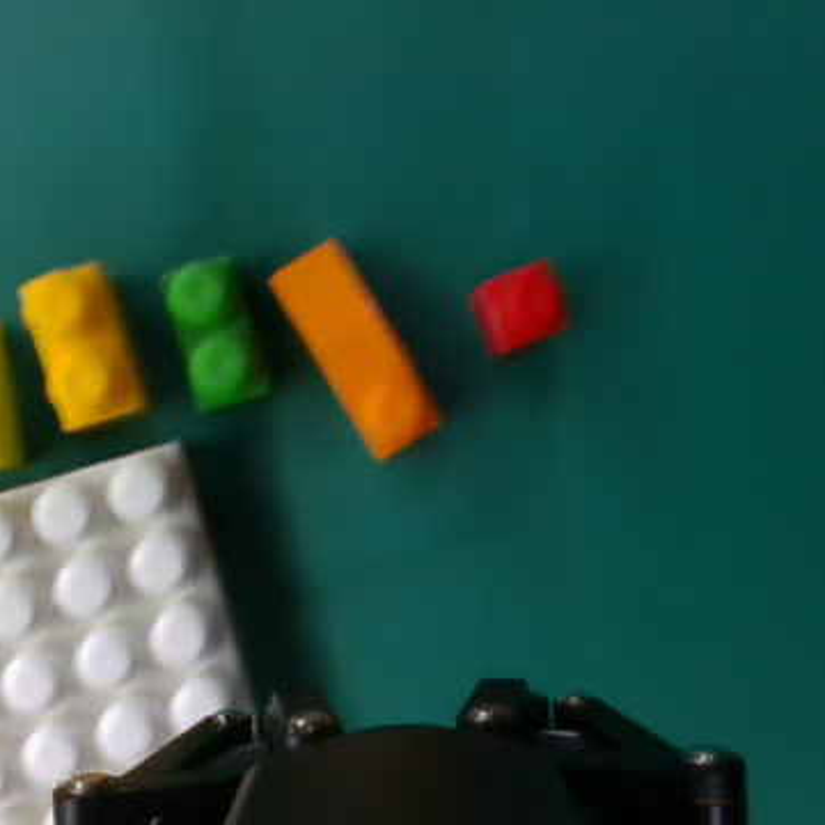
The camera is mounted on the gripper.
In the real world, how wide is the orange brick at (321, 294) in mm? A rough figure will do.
Around 36 millimetres across.
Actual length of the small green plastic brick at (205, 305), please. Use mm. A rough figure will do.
Maybe 63 millimetres.
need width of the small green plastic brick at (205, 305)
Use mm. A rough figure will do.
32 millimetres
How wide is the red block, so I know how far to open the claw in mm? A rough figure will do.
About 40 millimetres.
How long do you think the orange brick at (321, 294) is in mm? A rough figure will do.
I'd put the orange brick at (321, 294) at 98 millimetres.
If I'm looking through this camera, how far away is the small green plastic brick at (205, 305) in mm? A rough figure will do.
Roughly 442 millimetres from the viewpoint.
